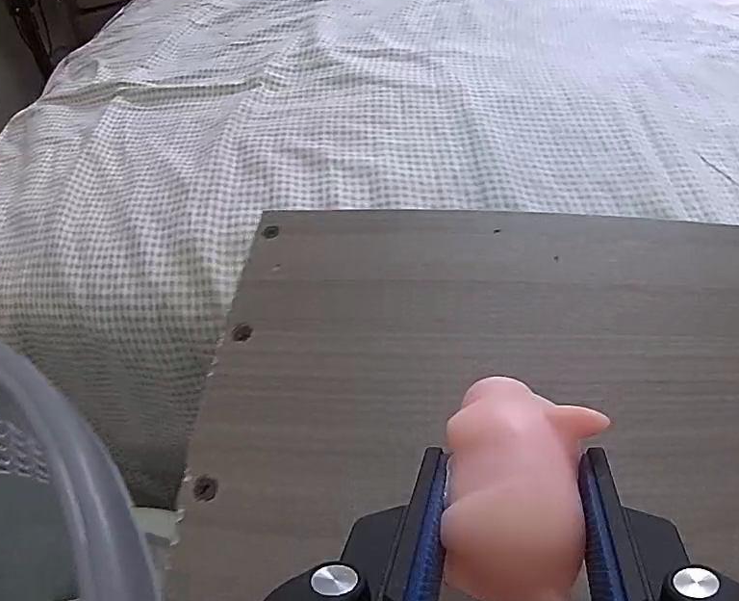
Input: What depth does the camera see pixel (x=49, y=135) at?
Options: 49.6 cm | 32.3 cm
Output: 49.6 cm
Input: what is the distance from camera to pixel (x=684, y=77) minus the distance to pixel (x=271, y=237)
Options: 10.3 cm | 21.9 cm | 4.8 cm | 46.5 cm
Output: 21.9 cm
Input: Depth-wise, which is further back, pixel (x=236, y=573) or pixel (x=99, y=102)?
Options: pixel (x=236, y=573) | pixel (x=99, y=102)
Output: pixel (x=99, y=102)
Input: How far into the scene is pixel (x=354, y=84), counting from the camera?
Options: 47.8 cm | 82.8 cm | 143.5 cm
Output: 47.8 cm
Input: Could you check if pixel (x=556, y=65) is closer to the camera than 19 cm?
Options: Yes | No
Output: No
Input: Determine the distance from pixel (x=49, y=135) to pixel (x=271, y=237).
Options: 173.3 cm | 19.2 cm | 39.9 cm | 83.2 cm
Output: 39.9 cm
